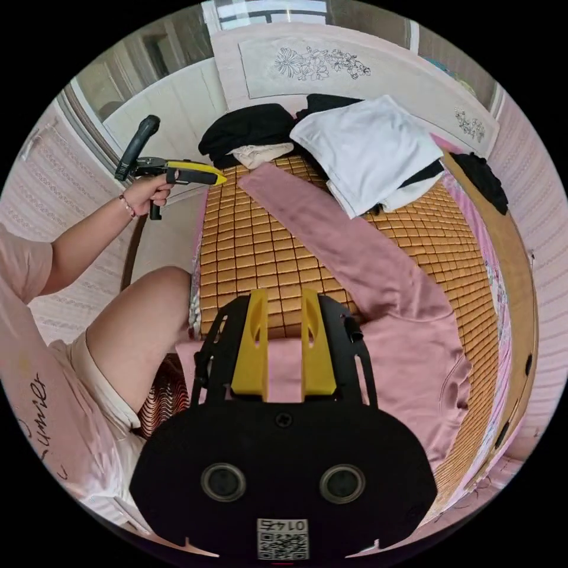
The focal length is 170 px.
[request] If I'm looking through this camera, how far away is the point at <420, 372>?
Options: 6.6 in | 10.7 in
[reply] 10.7 in
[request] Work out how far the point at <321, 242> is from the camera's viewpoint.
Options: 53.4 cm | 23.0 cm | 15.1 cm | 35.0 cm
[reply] 35.0 cm
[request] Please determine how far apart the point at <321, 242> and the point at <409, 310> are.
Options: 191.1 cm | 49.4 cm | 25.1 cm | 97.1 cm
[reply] 25.1 cm
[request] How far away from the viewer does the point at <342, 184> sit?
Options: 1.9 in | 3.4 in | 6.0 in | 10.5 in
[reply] 10.5 in
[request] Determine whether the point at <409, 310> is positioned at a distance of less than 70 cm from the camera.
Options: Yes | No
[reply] Yes
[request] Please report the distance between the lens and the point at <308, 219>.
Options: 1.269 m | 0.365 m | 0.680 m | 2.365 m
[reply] 0.365 m
